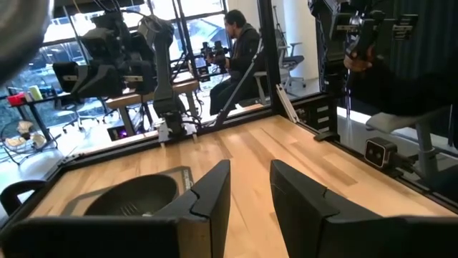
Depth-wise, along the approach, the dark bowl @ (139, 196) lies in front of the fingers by 270 millimeters.
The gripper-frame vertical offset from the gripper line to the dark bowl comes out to 209 millimeters down.
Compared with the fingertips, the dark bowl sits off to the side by 184 millimeters left.
